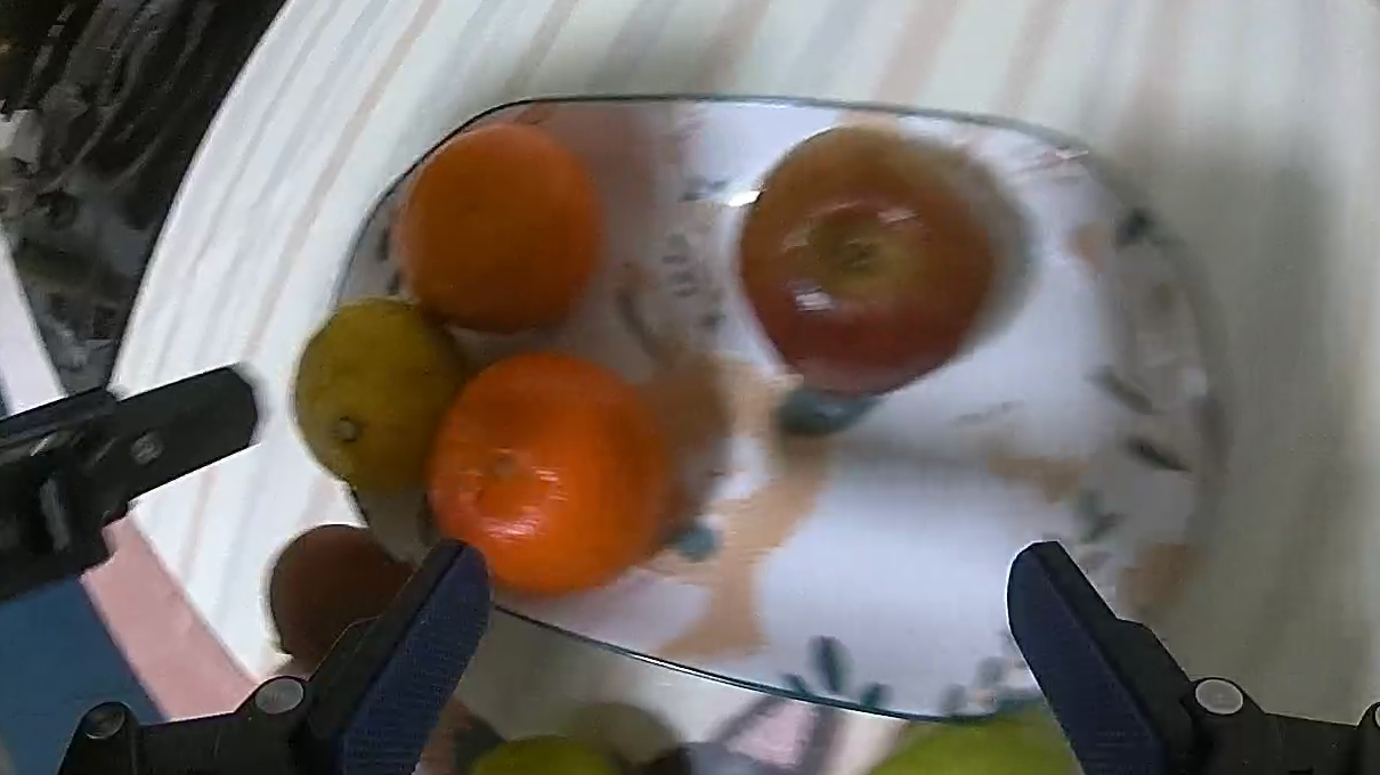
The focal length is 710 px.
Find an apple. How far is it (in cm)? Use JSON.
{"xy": [867, 262], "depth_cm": 14.1}
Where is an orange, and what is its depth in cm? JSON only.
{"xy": [500, 231], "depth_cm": 17.8}
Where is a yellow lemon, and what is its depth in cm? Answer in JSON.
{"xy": [380, 375], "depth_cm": 16.9}
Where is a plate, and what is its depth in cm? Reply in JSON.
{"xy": [842, 565], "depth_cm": 18.3}
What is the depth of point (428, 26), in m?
0.28
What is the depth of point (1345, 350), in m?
0.16
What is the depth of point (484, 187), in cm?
17.8
